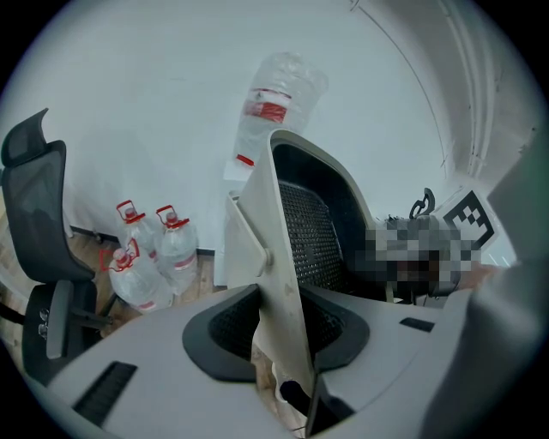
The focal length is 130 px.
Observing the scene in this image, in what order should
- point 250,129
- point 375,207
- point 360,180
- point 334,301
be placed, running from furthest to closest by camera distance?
point 375,207 > point 360,180 > point 250,129 > point 334,301

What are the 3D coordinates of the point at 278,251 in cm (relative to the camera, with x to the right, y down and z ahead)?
(0.3, 2.2, 8.8)

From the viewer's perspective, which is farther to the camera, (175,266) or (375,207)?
(375,207)

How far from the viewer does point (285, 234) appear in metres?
0.086

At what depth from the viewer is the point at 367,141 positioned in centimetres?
70.9

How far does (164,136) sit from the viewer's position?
446 mm

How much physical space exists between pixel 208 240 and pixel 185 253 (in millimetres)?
233

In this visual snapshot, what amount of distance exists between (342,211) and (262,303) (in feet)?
0.589

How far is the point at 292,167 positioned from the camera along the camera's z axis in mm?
176

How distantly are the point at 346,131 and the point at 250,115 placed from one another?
635 millimetres

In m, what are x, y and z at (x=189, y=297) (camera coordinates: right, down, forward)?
(-0.581, 0.533, 0.721)

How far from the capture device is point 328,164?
0.181 meters

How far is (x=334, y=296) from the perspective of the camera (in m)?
0.070

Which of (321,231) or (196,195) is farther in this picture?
(196,195)

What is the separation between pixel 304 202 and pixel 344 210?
68mm

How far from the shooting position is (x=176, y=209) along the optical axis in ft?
2.286

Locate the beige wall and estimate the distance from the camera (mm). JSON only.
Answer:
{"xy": [279, 256], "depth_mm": 87}

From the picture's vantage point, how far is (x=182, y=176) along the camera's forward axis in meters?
0.593
